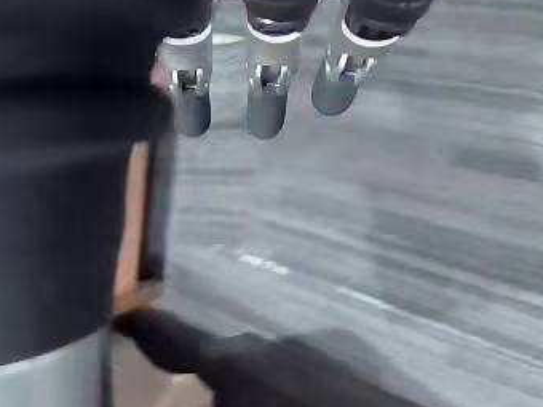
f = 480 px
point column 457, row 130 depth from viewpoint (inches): 24.2
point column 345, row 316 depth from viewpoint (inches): 28.2
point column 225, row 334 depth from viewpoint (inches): 33.0
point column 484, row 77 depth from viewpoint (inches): 23.4
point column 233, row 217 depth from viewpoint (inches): 31.7
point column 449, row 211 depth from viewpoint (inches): 24.8
